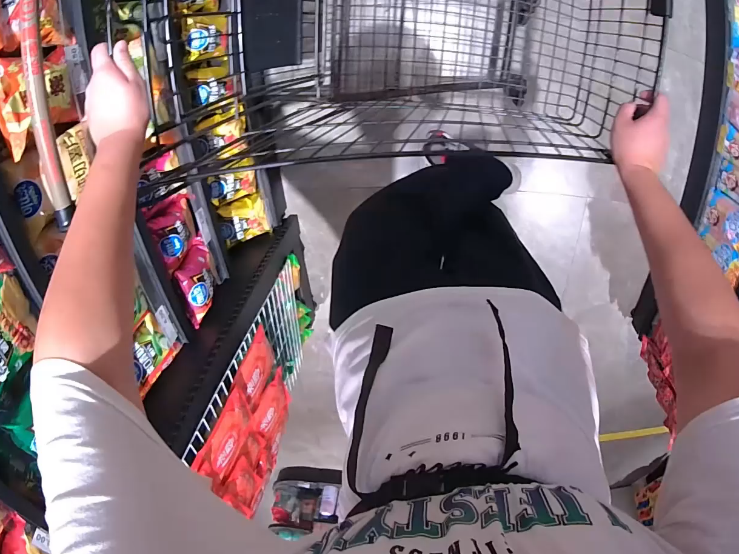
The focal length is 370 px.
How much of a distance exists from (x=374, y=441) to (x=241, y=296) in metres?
0.681

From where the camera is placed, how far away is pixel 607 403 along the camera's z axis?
1559mm

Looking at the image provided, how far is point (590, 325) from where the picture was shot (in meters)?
1.361

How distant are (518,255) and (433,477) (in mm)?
454

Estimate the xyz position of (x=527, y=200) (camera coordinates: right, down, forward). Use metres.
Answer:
(0.522, -0.257, 1.137)

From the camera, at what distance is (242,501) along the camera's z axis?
0.737 m

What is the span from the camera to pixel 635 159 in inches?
13.50

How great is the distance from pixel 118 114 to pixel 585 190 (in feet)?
4.263

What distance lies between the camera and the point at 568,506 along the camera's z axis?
203 millimetres

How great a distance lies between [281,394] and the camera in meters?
1.023

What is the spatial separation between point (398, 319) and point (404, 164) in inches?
30.30

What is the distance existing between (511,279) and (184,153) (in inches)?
28.19

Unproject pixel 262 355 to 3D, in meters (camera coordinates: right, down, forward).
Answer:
(-0.268, 0.196, 0.896)

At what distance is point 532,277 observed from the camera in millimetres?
599

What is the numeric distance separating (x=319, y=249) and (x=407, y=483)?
1142 millimetres

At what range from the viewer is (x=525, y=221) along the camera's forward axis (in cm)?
116.3

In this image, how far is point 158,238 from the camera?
69.1 centimetres

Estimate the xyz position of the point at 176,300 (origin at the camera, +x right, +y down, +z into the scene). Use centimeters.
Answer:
(-42.9, 4.7, 75.1)
